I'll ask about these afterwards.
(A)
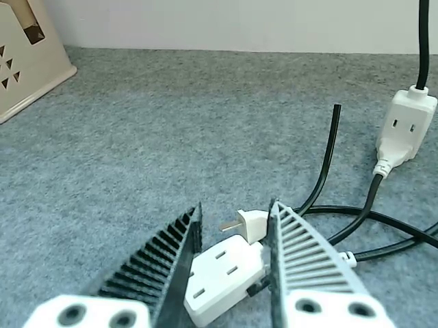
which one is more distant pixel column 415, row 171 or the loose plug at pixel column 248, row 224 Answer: Pixel column 415, row 171 lies farther out.
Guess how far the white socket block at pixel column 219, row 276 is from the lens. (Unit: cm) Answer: Roughly 17 centimeters.
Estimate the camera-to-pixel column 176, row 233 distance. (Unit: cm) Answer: About 11 centimeters.
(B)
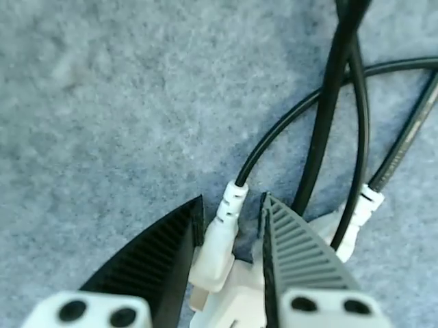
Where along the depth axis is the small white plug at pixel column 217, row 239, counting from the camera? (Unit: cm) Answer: 11 centimeters or so.
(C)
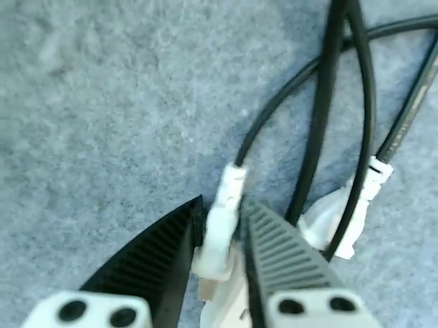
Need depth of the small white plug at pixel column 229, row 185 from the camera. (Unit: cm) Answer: 11 centimeters from the camera.
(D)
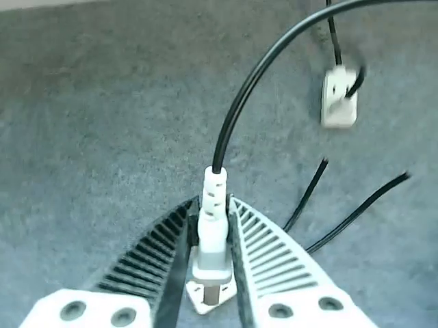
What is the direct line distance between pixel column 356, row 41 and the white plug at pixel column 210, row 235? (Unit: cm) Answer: Approximately 28 centimeters.
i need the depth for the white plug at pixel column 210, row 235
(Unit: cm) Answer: 12 centimeters or so.
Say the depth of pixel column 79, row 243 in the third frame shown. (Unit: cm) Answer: Roughly 13 centimeters from the viewpoint.
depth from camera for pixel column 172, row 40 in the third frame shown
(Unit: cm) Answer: I'd say 9 centimeters.
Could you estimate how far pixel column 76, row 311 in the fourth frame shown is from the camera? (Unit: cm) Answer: That's 7 centimeters.
